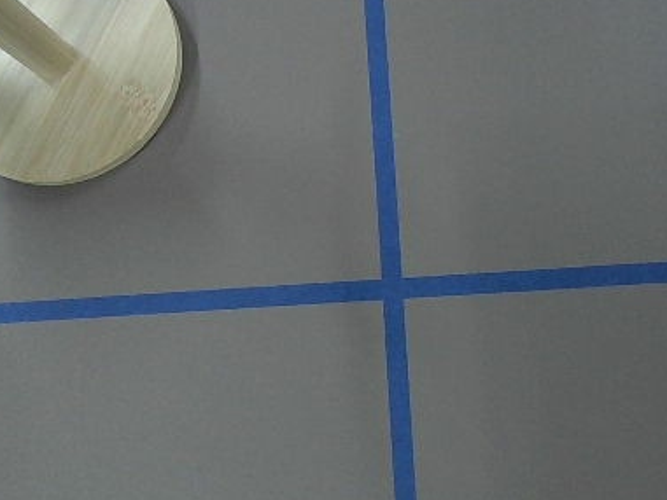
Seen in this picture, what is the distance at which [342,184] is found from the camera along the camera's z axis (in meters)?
0.40

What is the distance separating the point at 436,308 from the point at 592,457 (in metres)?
0.10

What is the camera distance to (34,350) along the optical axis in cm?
41.2

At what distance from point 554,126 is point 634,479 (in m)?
0.17

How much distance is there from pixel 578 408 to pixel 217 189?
0.20 m

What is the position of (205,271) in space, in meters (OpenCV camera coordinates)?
(-0.063, 0.011, 0.407)

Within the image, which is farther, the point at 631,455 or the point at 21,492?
the point at 21,492

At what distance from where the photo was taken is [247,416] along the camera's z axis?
1.304ft

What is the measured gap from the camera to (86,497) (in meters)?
0.40

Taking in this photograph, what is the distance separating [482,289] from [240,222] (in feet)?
0.40

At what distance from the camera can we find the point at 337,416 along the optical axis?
0.39m

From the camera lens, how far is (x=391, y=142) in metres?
0.40

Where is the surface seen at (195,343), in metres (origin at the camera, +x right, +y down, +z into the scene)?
(-0.067, 0.045, 0.404)

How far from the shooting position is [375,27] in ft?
1.35

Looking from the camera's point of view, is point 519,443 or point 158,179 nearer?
point 519,443

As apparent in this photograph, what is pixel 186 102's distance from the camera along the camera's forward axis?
0.42 metres

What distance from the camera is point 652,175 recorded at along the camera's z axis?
38.8cm

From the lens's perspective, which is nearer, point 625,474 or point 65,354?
point 625,474

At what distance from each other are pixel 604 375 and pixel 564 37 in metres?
0.17

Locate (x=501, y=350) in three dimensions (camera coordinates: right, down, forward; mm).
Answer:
(80, 48, 388)

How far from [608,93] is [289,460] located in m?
0.24
